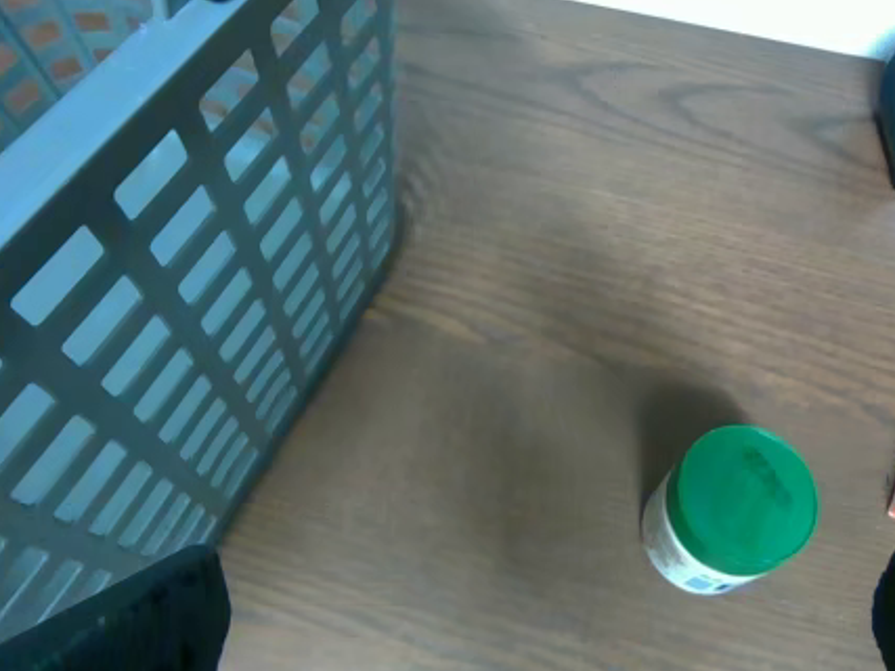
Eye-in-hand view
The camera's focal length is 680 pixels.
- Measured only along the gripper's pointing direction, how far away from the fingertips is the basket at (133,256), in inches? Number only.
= 4.2
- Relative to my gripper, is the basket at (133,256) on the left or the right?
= left
